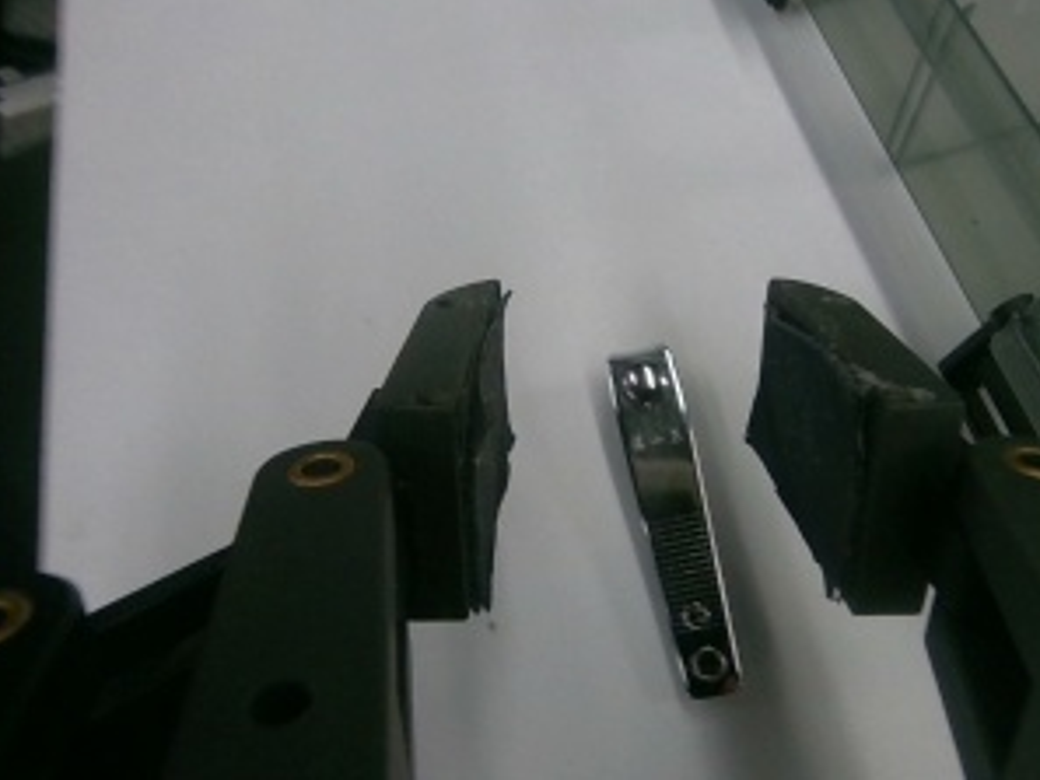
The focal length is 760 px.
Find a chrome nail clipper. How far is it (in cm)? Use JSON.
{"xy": [674, 526], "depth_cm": 12.4}
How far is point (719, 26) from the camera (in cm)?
17.7
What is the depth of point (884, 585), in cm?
8.1
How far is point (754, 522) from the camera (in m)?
0.132
